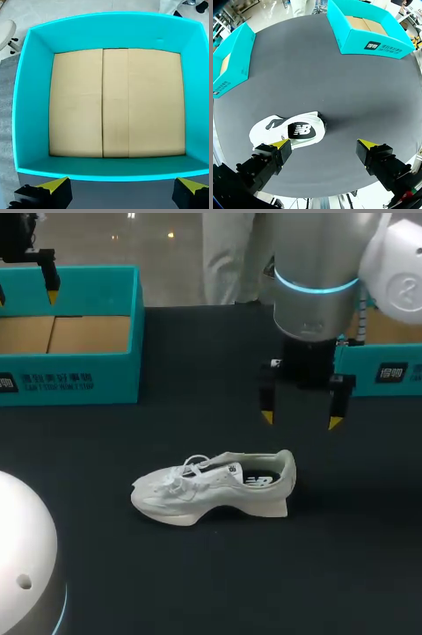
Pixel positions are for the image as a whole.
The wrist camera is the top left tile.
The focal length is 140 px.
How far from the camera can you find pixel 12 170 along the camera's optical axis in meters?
0.364

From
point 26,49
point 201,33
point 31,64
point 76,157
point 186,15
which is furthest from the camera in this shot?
point 186,15

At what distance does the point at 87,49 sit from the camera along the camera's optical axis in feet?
1.224

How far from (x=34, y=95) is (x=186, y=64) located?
370 millimetres

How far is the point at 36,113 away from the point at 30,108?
1.02 inches

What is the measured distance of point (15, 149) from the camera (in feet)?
0.724

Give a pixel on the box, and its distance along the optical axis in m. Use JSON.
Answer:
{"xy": [117, 167], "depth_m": 0.244}

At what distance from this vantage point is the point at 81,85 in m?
0.362

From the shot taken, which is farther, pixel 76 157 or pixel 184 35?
pixel 76 157

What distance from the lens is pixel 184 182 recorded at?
0.075 m

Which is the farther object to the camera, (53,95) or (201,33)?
(53,95)

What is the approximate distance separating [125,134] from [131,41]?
0.232m

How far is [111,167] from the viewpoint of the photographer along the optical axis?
24.6 centimetres

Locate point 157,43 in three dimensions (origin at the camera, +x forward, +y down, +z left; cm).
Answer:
(32.3, -16.0, -12.6)

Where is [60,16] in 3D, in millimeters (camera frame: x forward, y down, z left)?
(1079, -800, 413)

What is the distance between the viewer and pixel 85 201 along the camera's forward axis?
0.322 m

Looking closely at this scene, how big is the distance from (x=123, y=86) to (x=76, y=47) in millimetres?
167

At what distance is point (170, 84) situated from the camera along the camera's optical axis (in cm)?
33.8
